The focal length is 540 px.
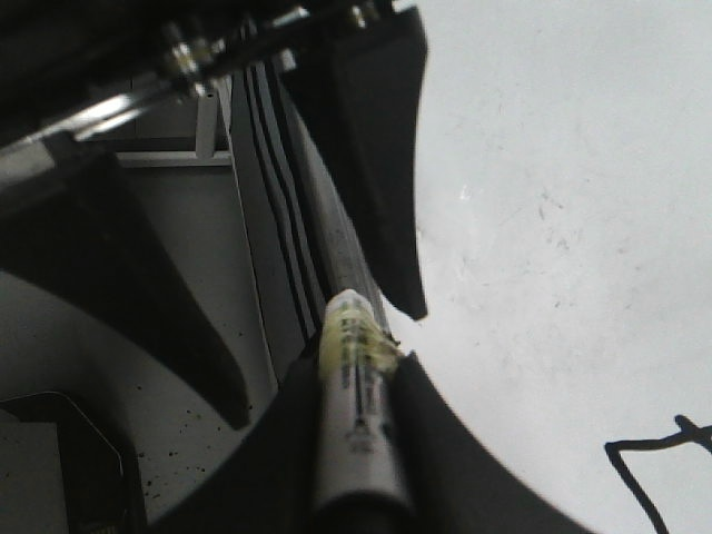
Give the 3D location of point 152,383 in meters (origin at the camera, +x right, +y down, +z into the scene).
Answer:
(-0.408, 0.252, 1.077)

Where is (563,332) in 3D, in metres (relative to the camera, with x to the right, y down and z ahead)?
(0.083, 0.031, 0.222)

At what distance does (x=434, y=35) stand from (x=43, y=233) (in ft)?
0.800

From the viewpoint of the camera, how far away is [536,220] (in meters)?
0.238

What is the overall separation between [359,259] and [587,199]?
0.109 m

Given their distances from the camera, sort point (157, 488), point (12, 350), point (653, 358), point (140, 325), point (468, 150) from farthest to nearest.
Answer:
1. point (12, 350)
2. point (157, 488)
3. point (468, 150)
4. point (653, 358)
5. point (140, 325)

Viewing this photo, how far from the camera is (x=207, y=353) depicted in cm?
11.4

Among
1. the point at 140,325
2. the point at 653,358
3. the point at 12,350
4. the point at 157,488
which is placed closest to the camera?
the point at 140,325

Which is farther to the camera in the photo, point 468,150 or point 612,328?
point 468,150

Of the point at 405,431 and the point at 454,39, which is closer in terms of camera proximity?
the point at 405,431

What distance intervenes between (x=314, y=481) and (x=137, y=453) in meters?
1.062

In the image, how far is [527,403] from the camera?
0.222 meters

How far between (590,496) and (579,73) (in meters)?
0.176

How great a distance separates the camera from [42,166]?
0.088m

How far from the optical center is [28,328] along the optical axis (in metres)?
1.099

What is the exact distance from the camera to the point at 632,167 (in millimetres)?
225

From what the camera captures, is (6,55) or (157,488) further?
(157,488)

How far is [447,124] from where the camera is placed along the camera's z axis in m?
0.271

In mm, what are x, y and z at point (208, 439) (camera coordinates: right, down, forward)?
(-285, 347, 1030)

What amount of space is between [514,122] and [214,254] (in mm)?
1018

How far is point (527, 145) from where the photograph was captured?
249mm

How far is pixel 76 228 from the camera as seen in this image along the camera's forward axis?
0.094m

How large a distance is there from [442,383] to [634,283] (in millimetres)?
88
